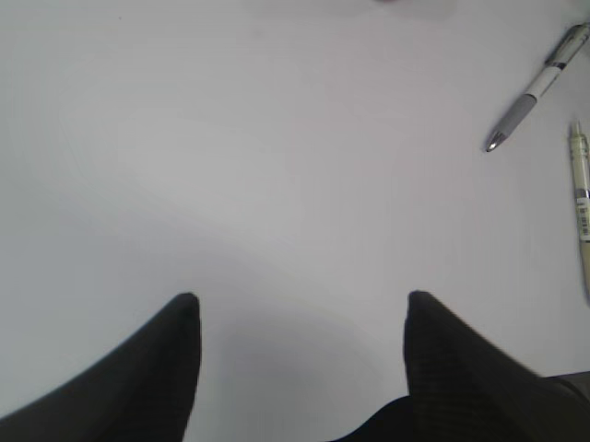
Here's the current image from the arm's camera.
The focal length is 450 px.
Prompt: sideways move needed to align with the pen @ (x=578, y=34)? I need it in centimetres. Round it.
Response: 21 centimetres right, approximately.

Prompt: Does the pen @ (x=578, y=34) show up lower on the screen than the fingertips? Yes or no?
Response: No.

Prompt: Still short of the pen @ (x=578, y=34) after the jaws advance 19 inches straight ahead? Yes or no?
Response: No

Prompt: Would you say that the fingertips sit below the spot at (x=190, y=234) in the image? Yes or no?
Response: Yes.

